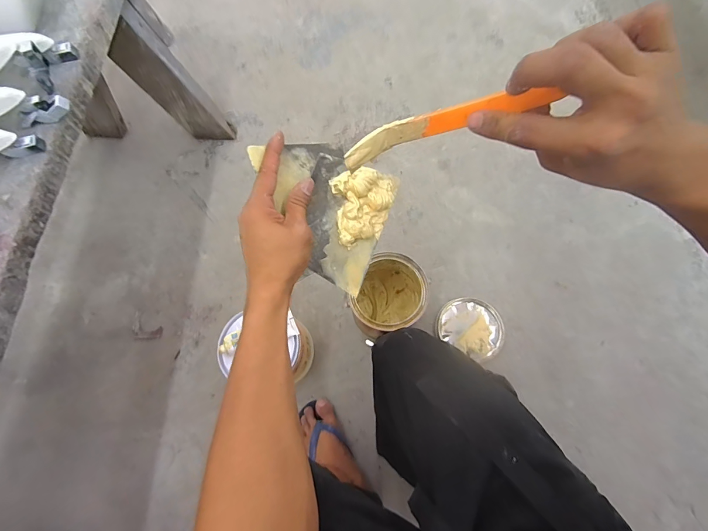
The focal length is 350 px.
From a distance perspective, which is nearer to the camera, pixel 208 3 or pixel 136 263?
pixel 136 263

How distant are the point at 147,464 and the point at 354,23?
1371 mm

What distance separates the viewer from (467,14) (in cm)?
116.9

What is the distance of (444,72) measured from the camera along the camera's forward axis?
3.662 feet

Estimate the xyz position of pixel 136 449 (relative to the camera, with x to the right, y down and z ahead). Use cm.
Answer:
(-48.0, 40.5, 77.8)

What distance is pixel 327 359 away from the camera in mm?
833

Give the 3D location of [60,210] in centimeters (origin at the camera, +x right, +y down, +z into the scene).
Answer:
(-81.8, -15.3, 98.5)

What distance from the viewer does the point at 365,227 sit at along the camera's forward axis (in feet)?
1.284

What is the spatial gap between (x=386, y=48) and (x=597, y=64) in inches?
43.68

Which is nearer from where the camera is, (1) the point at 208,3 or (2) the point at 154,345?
(2) the point at 154,345

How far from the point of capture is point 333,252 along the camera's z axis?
0.390 m

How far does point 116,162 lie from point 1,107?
551 mm

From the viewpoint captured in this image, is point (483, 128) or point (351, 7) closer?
point (483, 128)

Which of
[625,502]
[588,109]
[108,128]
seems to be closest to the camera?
[588,109]

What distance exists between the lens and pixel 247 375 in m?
0.298

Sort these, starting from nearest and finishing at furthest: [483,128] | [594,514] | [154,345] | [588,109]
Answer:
[588,109], [483,128], [594,514], [154,345]

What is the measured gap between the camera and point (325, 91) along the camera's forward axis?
108.2 cm

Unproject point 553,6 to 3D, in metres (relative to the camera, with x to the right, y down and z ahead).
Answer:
(0.668, -0.865, 1.181)

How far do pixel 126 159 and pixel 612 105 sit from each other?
118.6 centimetres

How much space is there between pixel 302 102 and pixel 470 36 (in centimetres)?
58.9

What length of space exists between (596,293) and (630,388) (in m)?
0.216

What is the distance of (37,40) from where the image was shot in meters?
0.544

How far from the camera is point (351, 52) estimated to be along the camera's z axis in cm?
112.3
